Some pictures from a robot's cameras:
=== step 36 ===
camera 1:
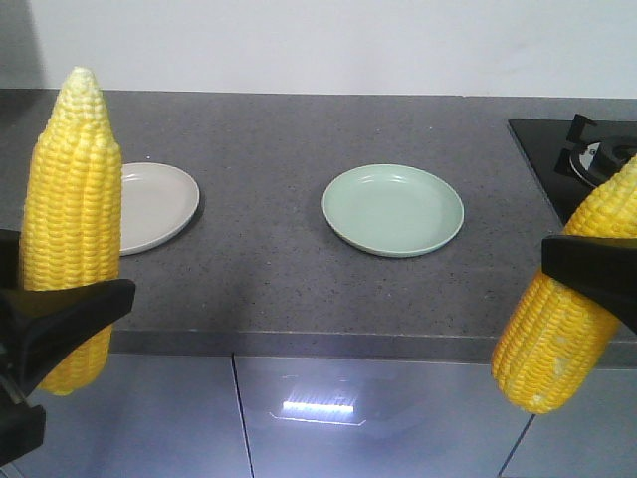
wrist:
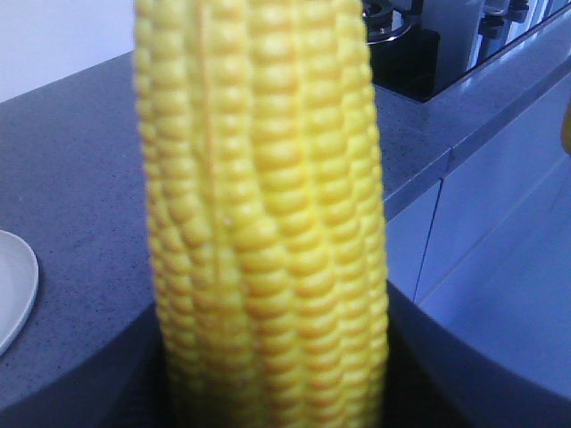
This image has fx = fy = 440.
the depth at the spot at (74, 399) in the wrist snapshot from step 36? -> 66 millimetres
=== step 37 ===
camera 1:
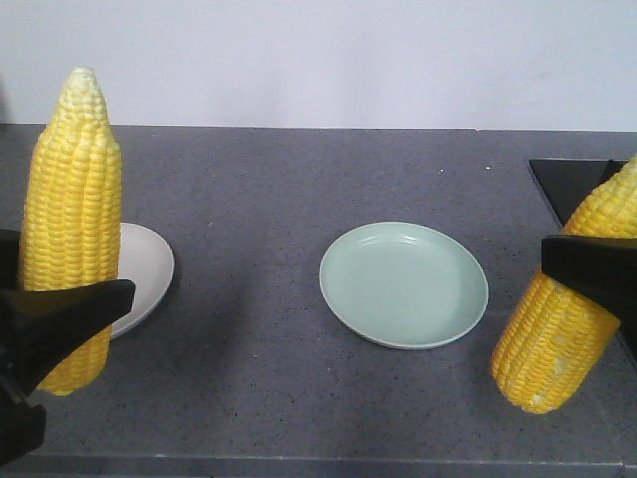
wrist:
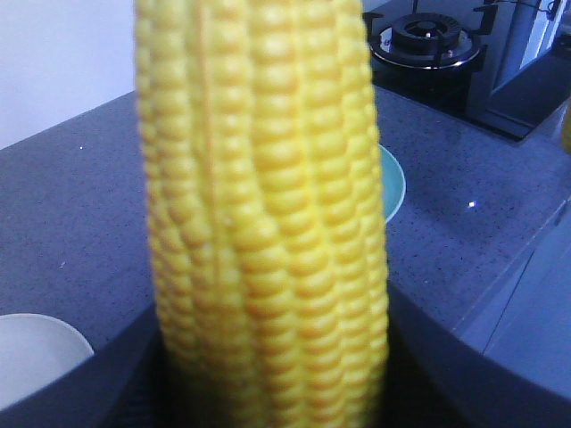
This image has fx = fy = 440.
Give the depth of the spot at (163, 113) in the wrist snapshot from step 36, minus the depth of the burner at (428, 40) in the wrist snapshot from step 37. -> -675 millimetres
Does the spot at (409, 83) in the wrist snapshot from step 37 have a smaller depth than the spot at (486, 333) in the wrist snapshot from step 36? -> yes
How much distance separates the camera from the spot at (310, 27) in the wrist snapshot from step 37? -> 69 millimetres
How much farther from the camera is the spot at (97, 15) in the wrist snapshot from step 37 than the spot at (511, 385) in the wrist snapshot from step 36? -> 592 millimetres
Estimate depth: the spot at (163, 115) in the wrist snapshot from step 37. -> 73 millimetres
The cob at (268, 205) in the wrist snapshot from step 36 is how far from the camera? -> 72 millimetres
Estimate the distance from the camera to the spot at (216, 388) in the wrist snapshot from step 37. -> 82 millimetres
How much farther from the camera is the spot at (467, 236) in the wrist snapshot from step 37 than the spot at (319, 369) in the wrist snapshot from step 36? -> 425 millimetres
